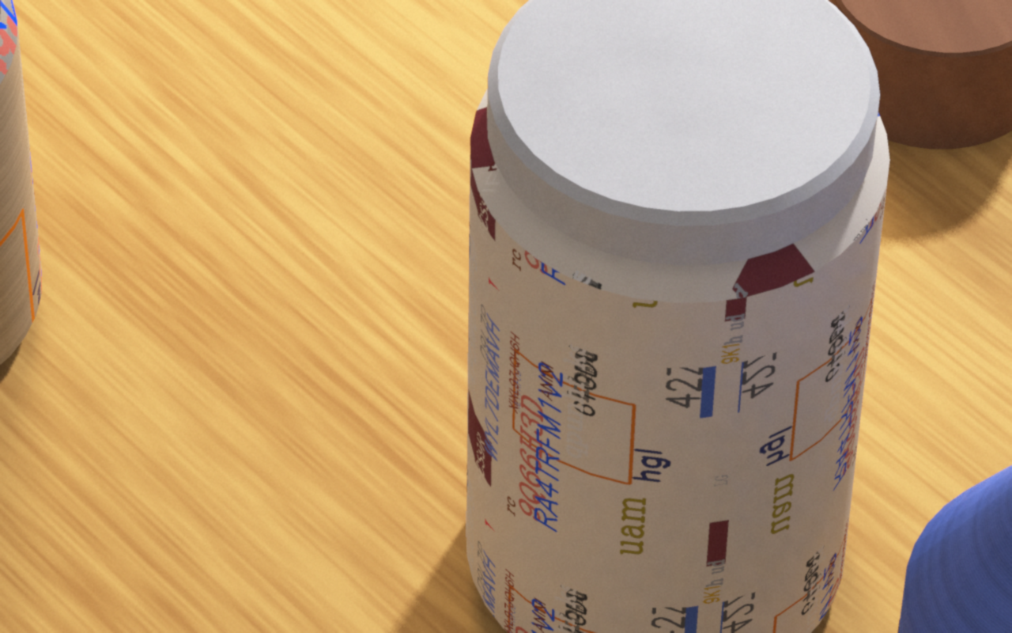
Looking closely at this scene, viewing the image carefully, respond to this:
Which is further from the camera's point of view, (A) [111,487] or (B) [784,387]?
(A) [111,487]

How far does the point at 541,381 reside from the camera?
858 mm

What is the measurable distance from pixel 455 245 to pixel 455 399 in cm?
4.9

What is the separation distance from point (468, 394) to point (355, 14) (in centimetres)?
19.2

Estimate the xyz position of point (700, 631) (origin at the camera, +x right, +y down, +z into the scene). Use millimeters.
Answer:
(41, 67, 903)

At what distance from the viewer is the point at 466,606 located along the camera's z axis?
939mm

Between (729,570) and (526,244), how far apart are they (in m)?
0.10

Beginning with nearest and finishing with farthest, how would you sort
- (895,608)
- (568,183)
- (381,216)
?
1. (568,183)
2. (895,608)
3. (381,216)

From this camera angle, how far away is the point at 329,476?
96.4 cm

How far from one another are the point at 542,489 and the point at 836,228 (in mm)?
91

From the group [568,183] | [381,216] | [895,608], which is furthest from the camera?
[381,216]

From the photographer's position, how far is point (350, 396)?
0.98 meters

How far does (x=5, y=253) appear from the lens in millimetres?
958

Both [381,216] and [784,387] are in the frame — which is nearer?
[784,387]

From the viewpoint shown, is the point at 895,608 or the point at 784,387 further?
the point at 895,608

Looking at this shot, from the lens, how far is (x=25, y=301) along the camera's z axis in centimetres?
97.8

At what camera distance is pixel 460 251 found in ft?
3.32

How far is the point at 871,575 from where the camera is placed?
3.107 ft

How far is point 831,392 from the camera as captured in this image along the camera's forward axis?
868mm

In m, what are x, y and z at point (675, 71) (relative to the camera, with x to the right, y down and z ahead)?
(0.034, -0.048, 0.841)

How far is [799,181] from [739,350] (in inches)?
1.52

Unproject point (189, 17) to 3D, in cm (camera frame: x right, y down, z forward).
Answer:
(-7.9, -7.5, 106.6)

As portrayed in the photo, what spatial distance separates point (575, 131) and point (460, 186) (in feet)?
0.66
